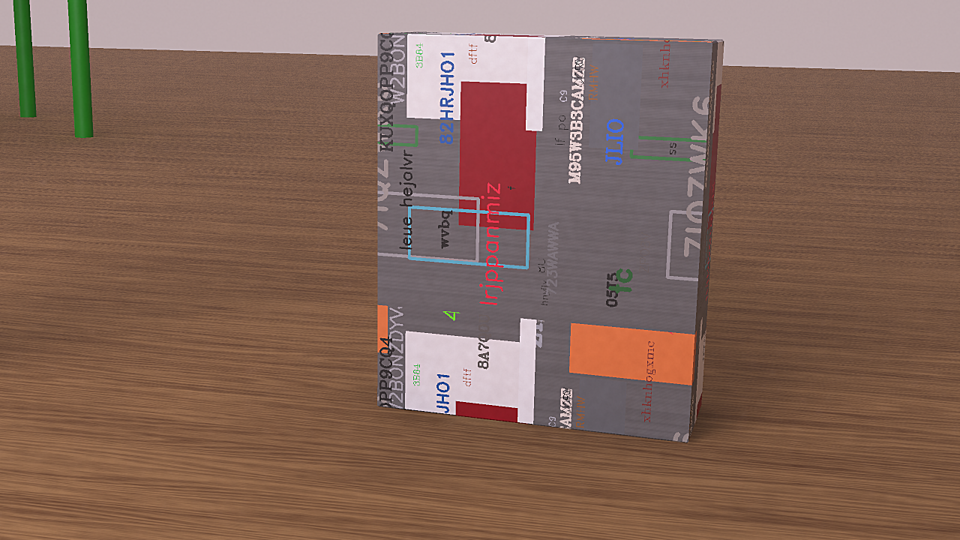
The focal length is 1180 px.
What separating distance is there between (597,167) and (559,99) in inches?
1.47

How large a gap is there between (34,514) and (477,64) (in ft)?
0.933

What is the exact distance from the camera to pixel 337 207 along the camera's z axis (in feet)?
4.106

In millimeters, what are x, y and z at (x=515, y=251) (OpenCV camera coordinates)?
(18, -9, 586)

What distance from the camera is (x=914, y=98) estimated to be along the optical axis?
124.80 inches

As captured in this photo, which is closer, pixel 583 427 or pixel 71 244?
pixel 583 427

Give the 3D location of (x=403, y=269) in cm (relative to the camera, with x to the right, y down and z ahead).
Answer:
(-3.9, 0.0, 60.5)

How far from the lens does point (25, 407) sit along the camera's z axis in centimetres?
61.4

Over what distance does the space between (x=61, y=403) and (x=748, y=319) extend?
0.456 metres

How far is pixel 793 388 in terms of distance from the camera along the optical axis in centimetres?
67.0

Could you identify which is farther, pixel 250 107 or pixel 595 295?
pixel 250 107

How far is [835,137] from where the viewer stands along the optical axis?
6.855 ft

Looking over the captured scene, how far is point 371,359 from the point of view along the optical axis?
71.0cm

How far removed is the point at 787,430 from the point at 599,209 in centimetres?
15.2

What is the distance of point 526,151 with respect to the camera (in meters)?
0.574

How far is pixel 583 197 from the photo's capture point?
0.571 m

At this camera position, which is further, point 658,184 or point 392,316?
point 392,316
